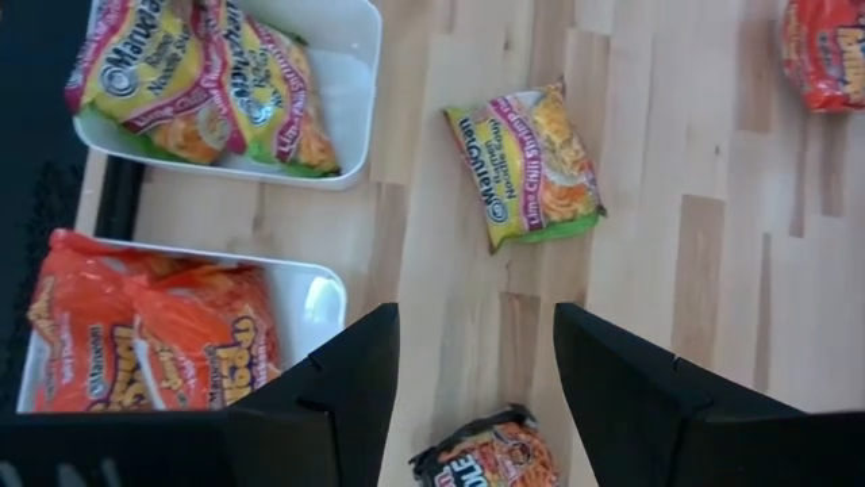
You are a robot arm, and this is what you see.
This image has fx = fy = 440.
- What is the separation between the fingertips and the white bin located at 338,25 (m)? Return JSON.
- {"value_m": 0.323}
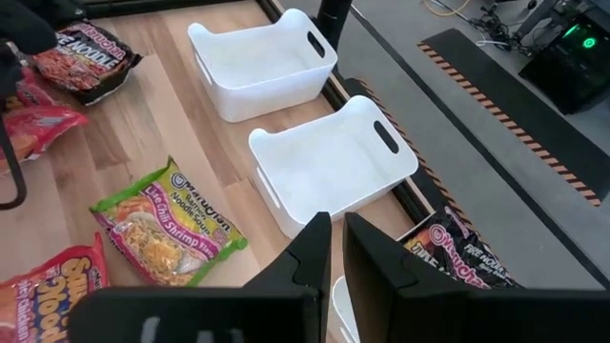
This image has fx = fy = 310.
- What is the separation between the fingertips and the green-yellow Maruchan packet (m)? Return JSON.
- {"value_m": 0.282}
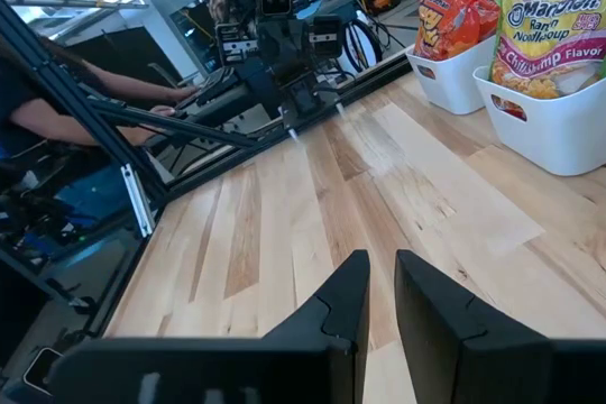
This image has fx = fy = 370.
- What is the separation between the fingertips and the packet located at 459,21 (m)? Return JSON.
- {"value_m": 0.422}
